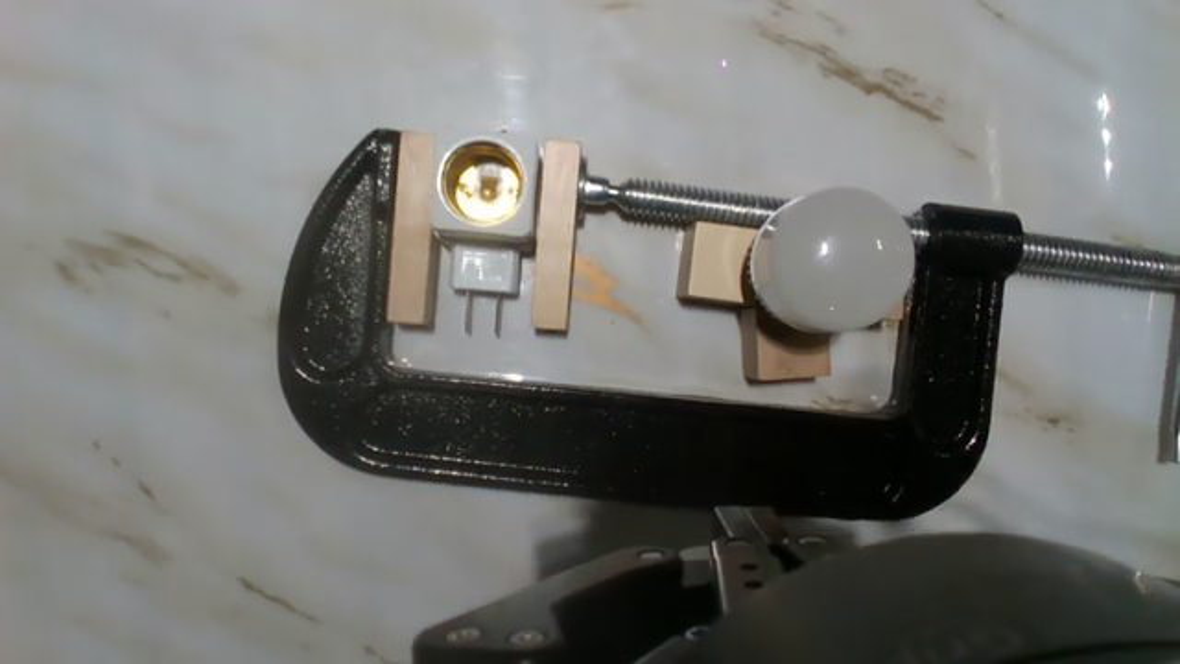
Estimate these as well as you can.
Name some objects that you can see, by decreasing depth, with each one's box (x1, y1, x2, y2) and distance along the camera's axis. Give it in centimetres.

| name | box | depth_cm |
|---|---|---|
| wooden block | [739, 308, 832, 382] | 33.6 |
| wooden block | [677, 221, 758, 304] | 33.3 |
| wooden block | [533, 140, 581, 332] | 33.2 |
| wooden block | [387, 131, 439, 326] | 33.0 |
| white light bulb | [750, 188, 914, 332] | 27.6 |

